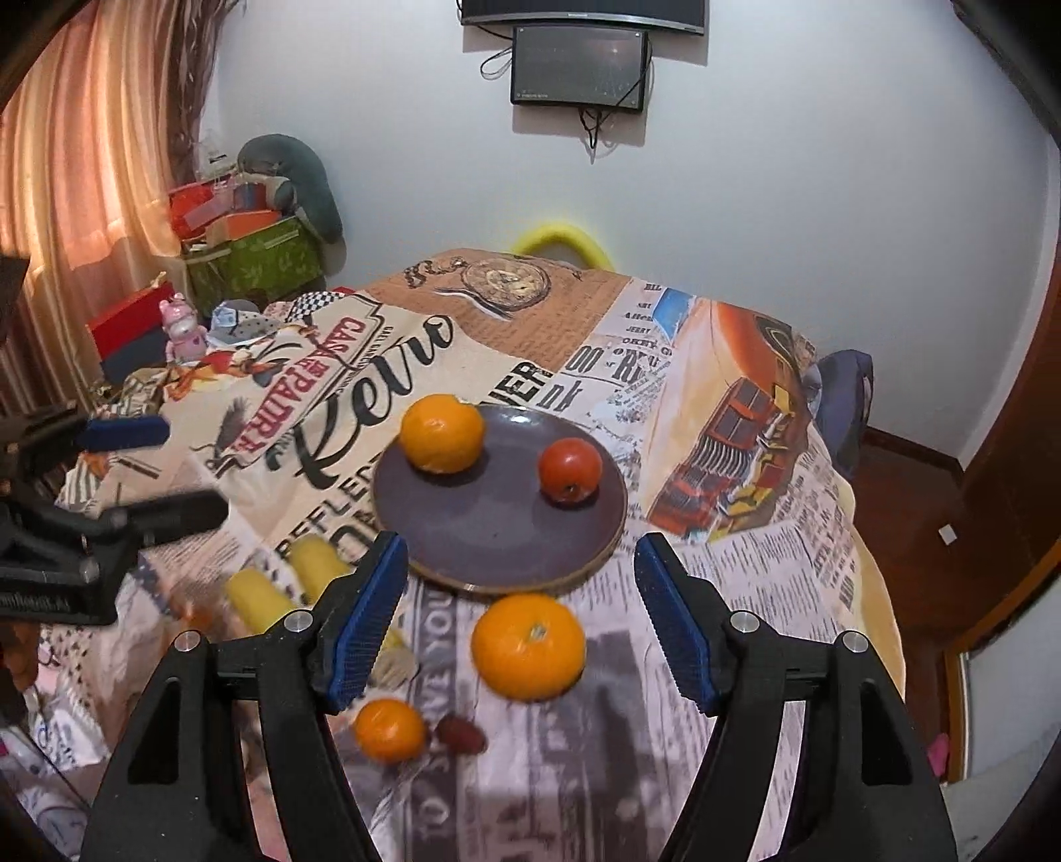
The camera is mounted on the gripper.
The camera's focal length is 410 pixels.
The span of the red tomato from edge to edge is 4.9 centimeters.
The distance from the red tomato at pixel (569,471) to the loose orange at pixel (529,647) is 13.5 centimeters.
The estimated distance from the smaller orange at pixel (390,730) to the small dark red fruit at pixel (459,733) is 3.7 centimeters.
